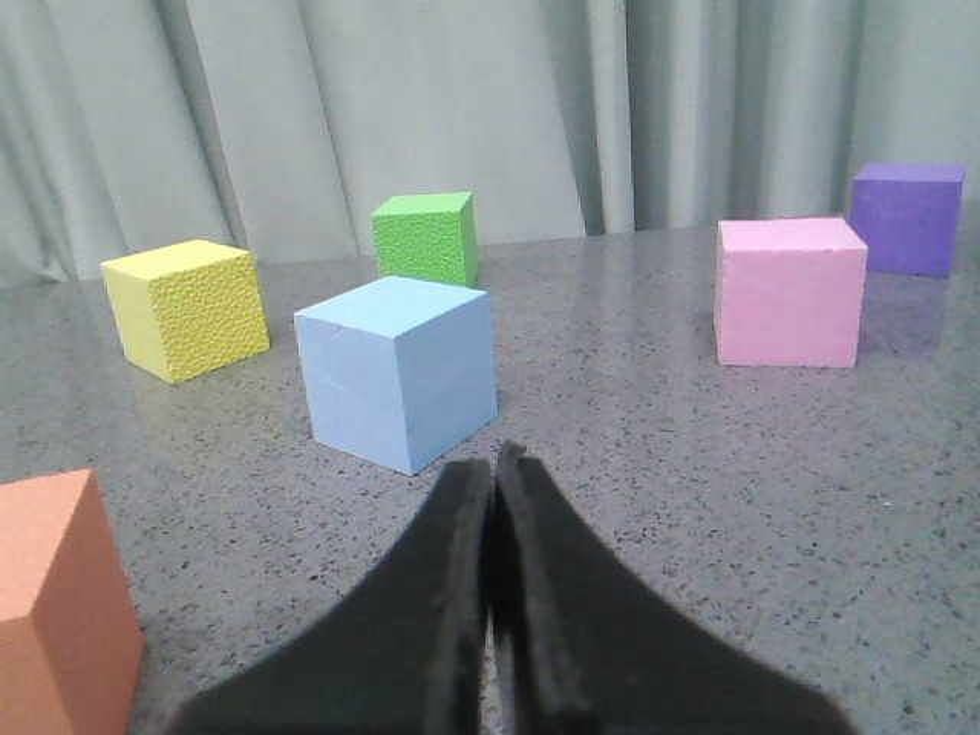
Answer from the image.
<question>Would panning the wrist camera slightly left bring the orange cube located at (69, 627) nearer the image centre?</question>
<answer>yes</answer>
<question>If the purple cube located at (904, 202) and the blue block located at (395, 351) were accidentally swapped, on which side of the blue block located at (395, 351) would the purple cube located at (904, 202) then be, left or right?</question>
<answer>left</answer>
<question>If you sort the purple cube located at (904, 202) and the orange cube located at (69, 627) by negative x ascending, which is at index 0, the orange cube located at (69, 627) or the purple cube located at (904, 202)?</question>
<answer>the purple cube</answer>
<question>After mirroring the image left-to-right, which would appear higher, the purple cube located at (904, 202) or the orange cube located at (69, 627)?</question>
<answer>the purple cube</answer>
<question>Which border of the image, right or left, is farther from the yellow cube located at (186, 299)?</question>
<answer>right</answer>
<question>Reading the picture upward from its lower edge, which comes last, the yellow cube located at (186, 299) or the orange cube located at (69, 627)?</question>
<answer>the yellow cube</answer>
